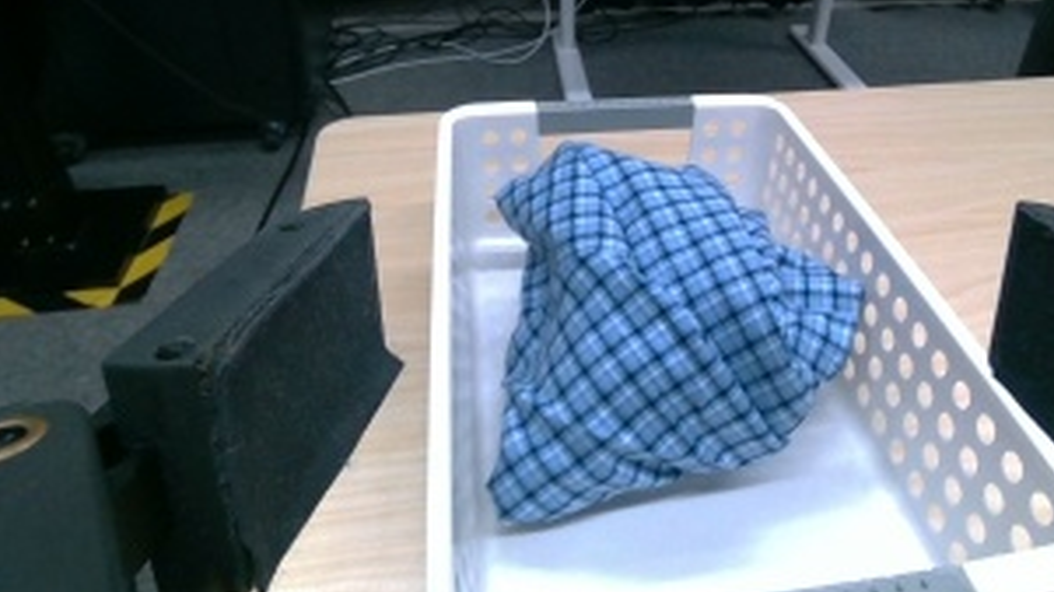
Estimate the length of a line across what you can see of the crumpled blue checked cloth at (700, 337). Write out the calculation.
True size ≈ 13.0 cm
Endpoints: (513, 333), (852, 341)
Apparent size = sqrt((852 - 513)^2 + (341 - 333)^2) = 339 px
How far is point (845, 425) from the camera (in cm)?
30.8
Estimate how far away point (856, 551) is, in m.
0.263
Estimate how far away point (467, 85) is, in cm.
204.7
